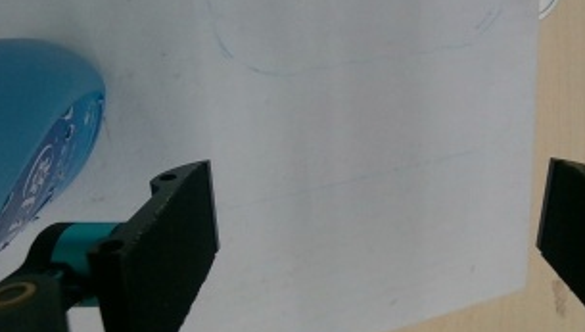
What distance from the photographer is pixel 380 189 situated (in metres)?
0.27

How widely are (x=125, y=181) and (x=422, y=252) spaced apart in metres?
0.20

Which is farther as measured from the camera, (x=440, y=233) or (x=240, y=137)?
(x=440, y=233)

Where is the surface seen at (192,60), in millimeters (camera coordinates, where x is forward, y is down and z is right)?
(226, -56, -52)

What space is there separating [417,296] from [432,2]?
20.2 cm

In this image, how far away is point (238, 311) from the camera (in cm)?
27.4

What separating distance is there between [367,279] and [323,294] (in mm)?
32

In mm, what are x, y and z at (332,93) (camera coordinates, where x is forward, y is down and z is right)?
(244, -43, 24)

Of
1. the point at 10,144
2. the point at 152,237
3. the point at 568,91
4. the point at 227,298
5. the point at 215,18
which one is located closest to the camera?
the point at 152,237

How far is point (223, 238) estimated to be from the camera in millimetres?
258

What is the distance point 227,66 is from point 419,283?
7.84 inches

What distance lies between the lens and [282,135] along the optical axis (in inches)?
9.70

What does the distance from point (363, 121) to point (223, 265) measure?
12.3cm

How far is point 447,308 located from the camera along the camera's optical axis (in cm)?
30.7

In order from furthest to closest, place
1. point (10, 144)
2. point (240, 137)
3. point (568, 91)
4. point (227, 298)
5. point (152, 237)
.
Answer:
point (568, 91)
point (227, 298)
point (240, 137)
point (10, 144)
point (152, 237)

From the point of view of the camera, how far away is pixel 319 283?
0.28m

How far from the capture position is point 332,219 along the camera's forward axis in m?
0.27

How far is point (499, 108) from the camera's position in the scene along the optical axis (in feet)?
0.88

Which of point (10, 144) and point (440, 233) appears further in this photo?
point (440, 233)

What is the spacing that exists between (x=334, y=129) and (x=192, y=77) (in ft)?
0.28

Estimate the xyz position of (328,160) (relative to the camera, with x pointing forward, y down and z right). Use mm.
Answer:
(256, -4, 23)

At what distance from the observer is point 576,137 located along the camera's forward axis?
30.9cm

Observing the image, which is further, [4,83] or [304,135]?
[304,135]
